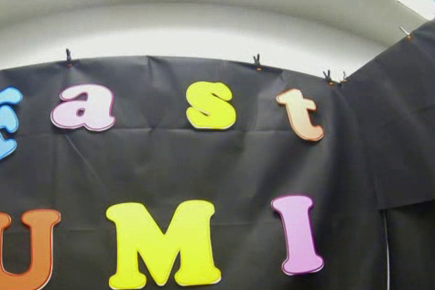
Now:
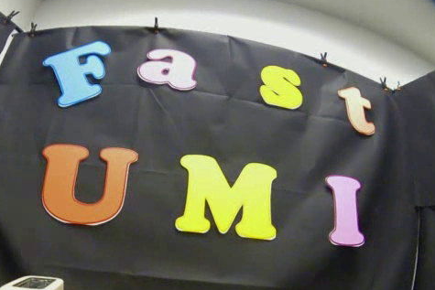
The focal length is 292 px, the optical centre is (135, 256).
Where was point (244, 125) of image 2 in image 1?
[173, 159]
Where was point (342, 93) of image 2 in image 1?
[281, 99]
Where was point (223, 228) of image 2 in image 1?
[161, 280]
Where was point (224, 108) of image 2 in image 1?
[149, 143]
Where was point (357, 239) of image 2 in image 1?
[315, 263]
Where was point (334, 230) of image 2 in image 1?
[287, 259]
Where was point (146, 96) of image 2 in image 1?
[63, 144]
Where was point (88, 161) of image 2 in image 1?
[11, 228]
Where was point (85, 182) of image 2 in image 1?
[11, 251]
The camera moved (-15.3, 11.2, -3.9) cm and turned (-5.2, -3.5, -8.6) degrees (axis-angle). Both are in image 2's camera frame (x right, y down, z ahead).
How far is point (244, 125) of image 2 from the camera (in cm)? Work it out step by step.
Match in image 1: (173, 159)
Lens distortion: too large to triangulate
Estimated depth ≈ 85.3 cm
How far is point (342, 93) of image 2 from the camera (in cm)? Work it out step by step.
Match in image 1: (281, 99)
Lens distortion: too large to triangulate
Estimated depth ≈ 80.8 cm
